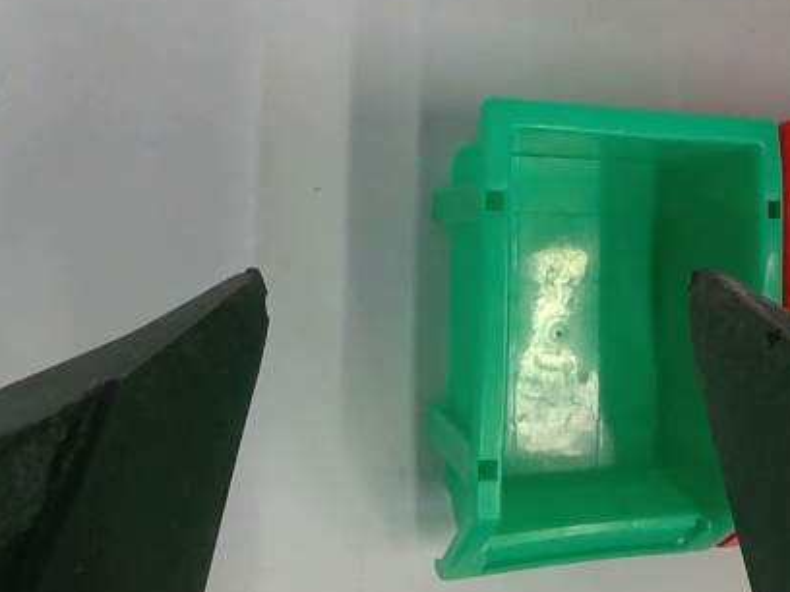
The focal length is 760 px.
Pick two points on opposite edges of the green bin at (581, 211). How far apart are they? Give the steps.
Actual size ≈ 17.7 cm
Opposite edges: (602, 557), (610, 108)
Apparent size = sqrt((610 - 602)^2 + (557 - 108)^2) = 449 px
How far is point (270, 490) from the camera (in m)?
0.305
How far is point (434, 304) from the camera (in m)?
0.329
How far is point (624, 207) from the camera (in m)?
0.355
